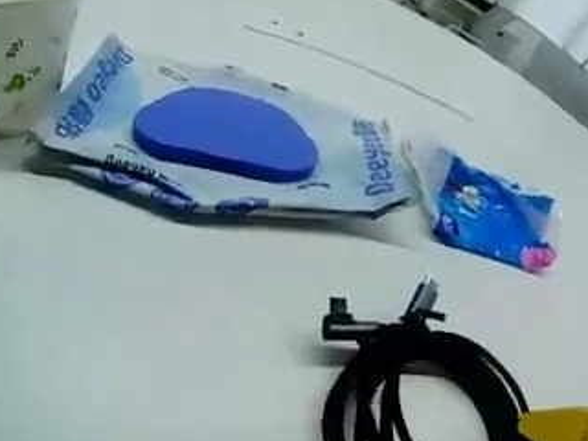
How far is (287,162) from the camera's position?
0.221 m

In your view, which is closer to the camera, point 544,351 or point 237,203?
point 237,203

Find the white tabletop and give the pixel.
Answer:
(37, 412)

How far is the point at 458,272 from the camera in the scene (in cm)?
23.0

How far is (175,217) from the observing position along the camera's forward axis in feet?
0.606

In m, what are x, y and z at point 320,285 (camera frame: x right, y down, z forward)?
(0.013, 0.031, 0.186)

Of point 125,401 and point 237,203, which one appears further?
point 237,203

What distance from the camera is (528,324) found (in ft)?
0.726

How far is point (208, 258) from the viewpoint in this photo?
175 millimetres

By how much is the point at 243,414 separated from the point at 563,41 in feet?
12.600

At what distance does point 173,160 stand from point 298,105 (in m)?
0.104

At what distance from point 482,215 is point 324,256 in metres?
0.149

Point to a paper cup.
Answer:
(26,37)

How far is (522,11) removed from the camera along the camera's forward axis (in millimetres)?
3215

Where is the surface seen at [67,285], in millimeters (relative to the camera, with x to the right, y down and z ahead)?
(-97, 20, 143)

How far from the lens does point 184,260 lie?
17.1 cm

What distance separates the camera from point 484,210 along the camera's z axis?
10.92 inches

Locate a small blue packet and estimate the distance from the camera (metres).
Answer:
[495,208], 0.286 metres

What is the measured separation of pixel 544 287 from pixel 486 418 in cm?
15.5

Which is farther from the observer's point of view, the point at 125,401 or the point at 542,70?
the point at 542,70
